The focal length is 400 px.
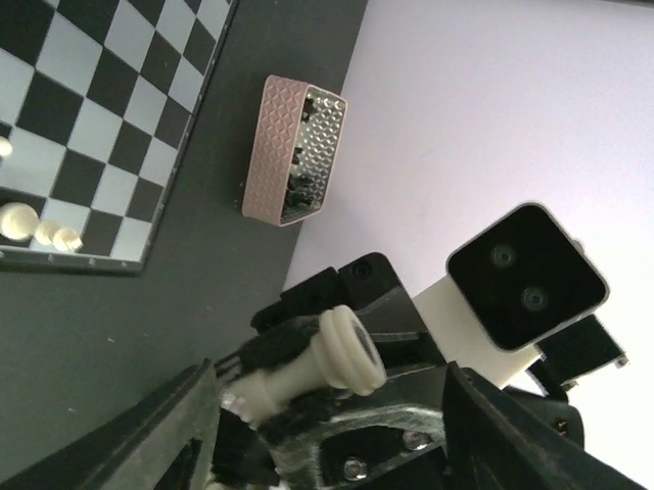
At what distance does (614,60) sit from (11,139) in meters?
0.795

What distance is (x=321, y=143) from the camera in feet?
2.003

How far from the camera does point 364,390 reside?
2.89 inches

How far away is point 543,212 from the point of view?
0.141m

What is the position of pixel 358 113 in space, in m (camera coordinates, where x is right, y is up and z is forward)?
(0.054, 0.248, 0.741)

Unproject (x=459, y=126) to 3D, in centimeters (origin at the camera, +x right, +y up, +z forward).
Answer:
(22.8, 21.3, 69.9)

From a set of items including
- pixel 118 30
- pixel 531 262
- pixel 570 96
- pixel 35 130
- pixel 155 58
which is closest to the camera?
pixel 531 262

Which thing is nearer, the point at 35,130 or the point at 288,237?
the point at 35,130

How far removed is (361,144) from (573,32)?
0.390 metres

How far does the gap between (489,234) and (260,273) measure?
0.487 m

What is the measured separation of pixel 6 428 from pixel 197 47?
306mm

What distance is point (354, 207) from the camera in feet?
2.452

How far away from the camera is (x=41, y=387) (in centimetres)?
28.8

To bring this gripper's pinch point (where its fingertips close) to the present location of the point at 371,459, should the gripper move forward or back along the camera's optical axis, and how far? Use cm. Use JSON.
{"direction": "forward", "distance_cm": 2.7}

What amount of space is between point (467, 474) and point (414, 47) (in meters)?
0.765

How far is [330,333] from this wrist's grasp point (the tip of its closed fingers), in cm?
2.8

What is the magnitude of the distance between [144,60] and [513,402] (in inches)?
11.51

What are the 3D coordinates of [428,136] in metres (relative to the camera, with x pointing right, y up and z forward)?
(0.177, 0.198, 0.712)

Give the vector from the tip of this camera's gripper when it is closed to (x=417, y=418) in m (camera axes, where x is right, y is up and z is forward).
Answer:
(0.022, -0.011, 0.008)

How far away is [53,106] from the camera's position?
0.714ft

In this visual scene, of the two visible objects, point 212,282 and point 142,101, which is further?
point 212,282

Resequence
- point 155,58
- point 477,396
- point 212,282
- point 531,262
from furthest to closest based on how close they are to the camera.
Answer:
point 212,282 → point 155,58 → point 531,262 → point 477,396

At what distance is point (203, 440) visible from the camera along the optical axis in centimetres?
8.5

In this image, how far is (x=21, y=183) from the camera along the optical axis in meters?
0.215

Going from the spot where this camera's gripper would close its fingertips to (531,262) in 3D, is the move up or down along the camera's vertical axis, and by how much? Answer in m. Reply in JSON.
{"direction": "up", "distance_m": 0.028}

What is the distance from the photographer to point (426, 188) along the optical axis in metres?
0.715

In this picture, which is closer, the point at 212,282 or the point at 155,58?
the point at 155,58
